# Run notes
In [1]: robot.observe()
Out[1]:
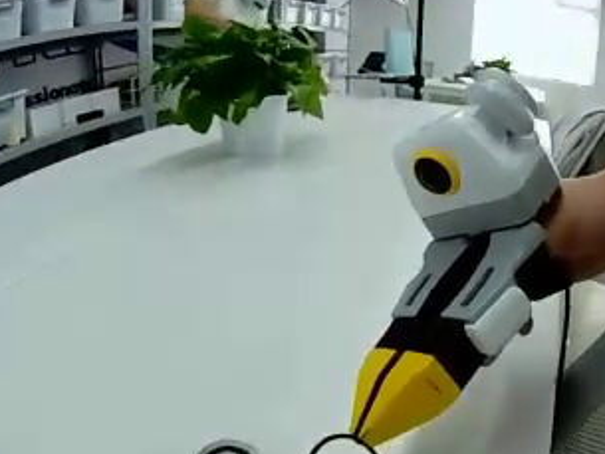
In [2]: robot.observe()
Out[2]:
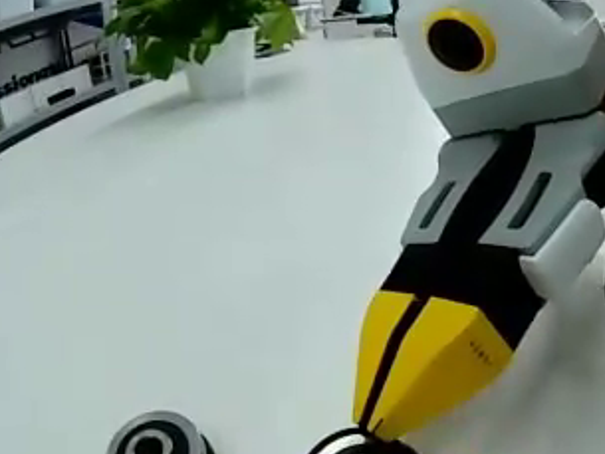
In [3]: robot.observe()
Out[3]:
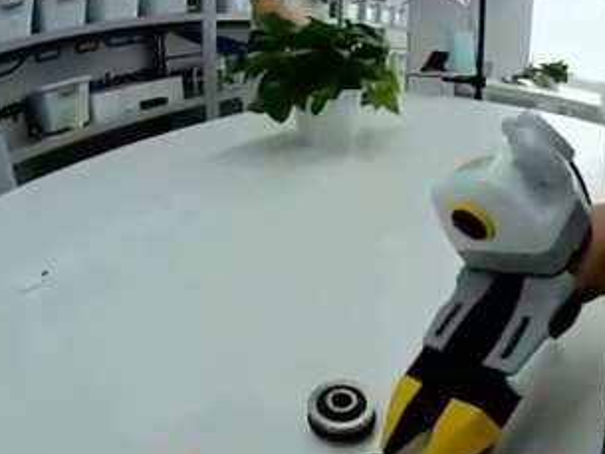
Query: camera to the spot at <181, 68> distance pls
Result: Around 286.6 centimeters
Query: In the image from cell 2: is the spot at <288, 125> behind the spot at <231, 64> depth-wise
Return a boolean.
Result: False
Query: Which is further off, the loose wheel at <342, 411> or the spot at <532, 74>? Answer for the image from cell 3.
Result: The spot at <532, 74>
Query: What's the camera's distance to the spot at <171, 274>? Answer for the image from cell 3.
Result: Around 44.3 centimeters
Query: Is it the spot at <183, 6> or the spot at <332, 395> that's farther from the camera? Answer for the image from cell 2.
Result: The spot at <183, 6>
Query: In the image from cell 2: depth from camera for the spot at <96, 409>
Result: Around 17.3 centimeters
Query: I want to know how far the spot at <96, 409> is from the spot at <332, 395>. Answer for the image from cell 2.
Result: Around 11.7 centimeters
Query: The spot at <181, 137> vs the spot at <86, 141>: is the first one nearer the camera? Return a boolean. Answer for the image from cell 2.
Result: True
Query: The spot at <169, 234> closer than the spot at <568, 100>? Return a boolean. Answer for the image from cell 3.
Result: True
